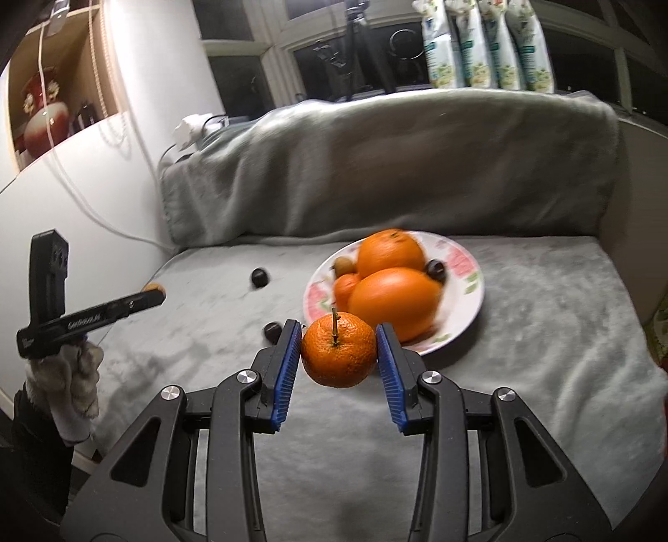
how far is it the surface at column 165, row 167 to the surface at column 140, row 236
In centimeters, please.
Best guess: 17.6 centimeters.
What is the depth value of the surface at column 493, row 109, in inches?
8.4 inches or so.
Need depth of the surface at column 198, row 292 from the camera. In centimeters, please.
I'd estimate 38.3 centimeters.
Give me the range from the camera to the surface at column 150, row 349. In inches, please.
Around 11.6 inches.
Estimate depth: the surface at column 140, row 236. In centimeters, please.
About 45.7 centimeters.
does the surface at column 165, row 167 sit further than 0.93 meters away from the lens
no
